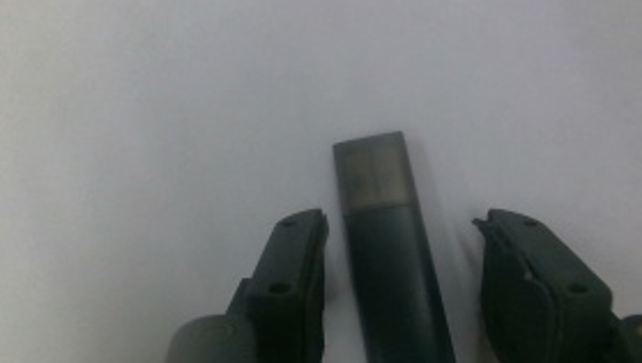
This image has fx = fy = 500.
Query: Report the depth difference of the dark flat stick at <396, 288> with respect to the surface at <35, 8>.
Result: -1.3 inches
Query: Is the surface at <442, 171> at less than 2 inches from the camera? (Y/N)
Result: N
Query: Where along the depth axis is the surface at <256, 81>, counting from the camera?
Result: 4.8 inches
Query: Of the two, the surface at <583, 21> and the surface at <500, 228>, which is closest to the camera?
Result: The surface at <500, 228>
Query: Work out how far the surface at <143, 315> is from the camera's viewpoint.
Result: 4.6 inches
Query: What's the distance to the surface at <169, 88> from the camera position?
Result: 4.9 inches
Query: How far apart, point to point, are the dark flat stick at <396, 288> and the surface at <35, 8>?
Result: 4.4 inches
